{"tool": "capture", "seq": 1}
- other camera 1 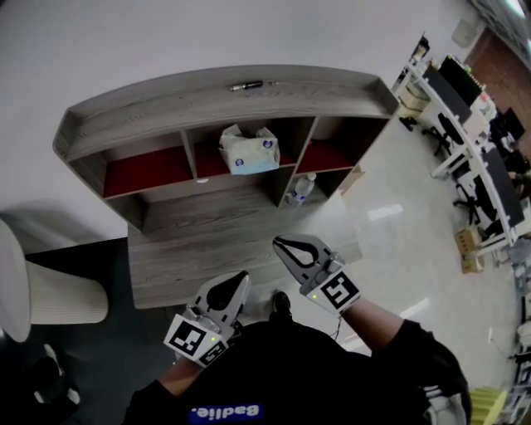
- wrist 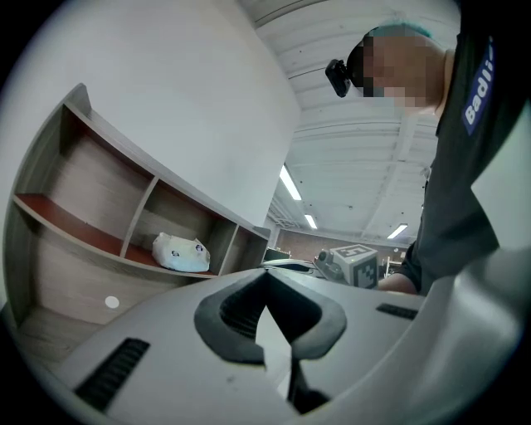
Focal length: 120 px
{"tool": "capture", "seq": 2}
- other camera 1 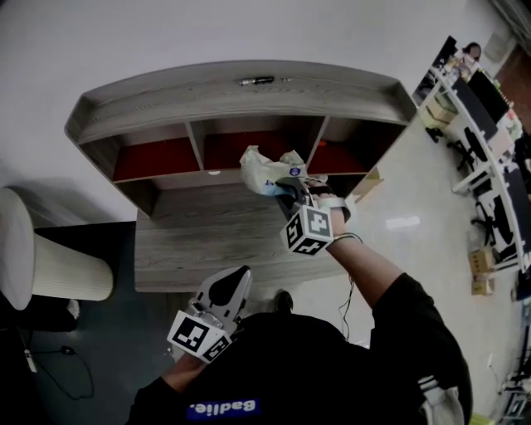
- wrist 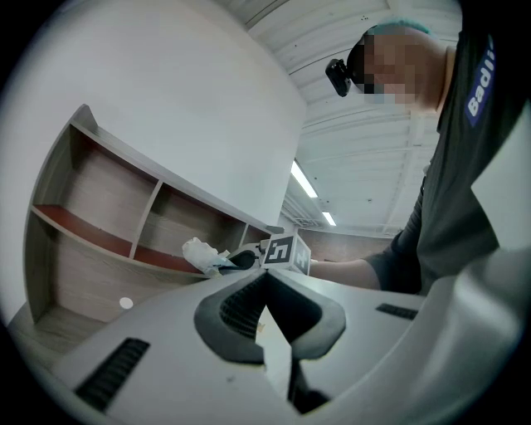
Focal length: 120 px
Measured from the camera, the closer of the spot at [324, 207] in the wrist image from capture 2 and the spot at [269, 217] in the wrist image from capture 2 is the spot at [269, 217] in the wrist image from capture 2.
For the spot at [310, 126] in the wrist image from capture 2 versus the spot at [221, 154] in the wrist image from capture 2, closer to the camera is the spot at [221, 154] in the wrist image from capture 2.
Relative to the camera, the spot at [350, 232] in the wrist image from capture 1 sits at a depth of 3.93 metres.
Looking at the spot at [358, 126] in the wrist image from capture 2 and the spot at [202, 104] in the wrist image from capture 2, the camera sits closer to the spot at [202, 104] in the wrist image from capture 2.
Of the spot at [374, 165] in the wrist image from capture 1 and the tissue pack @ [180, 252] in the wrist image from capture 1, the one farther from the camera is the spot at [374, 165] in the wrist image from capture 1.
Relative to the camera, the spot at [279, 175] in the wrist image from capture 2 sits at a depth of 0.78 metres.
